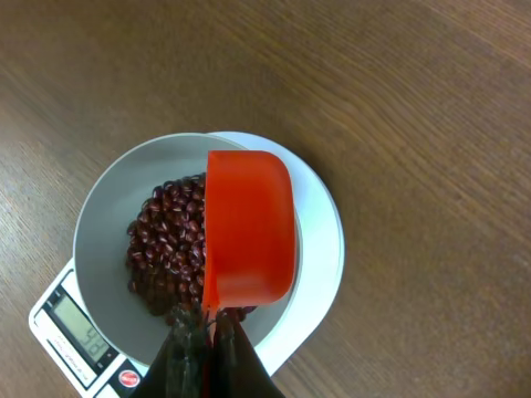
Quick one: is the orange scoop at <250, 211> farther from the lens than the white bowl at <168, 158>, or closer? closer
To get to the white scale at <104, 375>, must the orange scoop at <250, 211> move right or left in the picture? left
i want the white scale at <104, 375> where the white bowl at <168, 158> is. how far left/right, up/down and forward/back in camera terms? 5.0 cm to the right, then 14.5 cm up, then 3.9 cm back
Is the orange scoop at <250, 211> narrow enough to go between the gripper's fingers at their full opening of 1.1 cm? Write 1 for yes and 0 for no. 0
